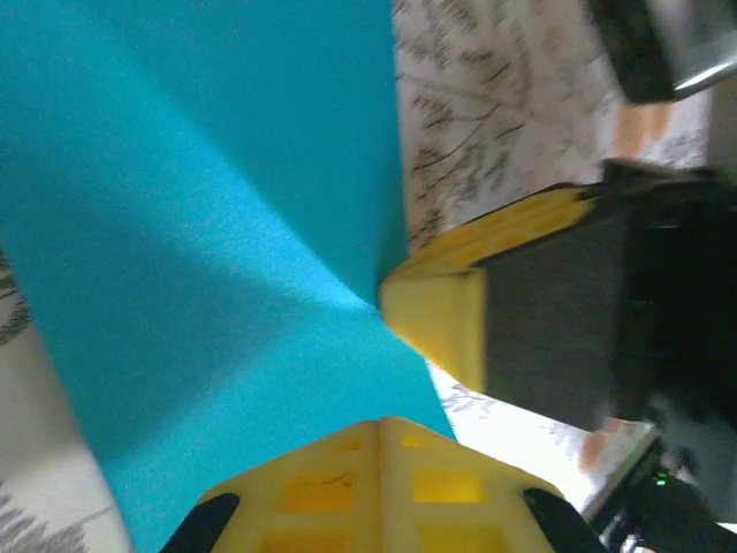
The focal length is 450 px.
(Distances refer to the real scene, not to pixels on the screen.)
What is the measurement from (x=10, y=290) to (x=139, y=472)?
0.049 meters

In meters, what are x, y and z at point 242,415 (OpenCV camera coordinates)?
(-0.034, 0.036, 0.117)

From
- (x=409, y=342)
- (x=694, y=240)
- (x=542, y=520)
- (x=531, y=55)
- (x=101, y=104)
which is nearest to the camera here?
(x=542, y=520)

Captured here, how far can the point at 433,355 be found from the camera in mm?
126

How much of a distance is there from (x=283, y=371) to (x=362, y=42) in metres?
0.090

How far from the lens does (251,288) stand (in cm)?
11.1

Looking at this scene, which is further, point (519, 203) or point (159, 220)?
point (519, 203)

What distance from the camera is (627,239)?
0.100 meters

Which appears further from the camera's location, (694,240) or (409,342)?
(409,342)

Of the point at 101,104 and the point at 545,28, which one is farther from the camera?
the point at 545,28

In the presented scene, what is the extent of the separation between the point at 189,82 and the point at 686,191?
11.2cm

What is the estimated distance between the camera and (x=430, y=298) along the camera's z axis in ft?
0.394

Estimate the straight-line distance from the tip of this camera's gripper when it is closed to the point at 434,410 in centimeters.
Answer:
8.3

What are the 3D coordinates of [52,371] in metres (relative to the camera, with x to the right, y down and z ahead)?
(-0.062, 0.018, 0.087)

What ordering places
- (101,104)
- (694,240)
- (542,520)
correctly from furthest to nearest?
(694,240) > (101,104) > (542,520)

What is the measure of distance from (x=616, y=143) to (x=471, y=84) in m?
0.122

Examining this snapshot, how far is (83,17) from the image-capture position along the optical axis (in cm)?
7.8

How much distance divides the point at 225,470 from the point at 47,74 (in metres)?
0.096

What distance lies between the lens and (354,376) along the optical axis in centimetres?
14.0

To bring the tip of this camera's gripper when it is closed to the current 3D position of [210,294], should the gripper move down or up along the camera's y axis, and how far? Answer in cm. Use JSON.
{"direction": "up", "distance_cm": 3.0}

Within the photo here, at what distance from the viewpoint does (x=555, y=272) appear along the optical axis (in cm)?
10.4

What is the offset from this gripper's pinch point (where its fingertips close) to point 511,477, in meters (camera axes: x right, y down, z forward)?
(0.019, -0.005, -0.027)

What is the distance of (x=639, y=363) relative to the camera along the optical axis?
0.371 ft

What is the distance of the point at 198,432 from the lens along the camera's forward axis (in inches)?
4.31

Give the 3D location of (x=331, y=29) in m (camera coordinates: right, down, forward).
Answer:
(-0.010, -0.061, 0.110)

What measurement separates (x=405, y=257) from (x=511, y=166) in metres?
0.063

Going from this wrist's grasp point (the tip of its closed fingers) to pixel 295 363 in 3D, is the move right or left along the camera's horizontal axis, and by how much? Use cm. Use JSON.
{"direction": "left", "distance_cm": 2.3}
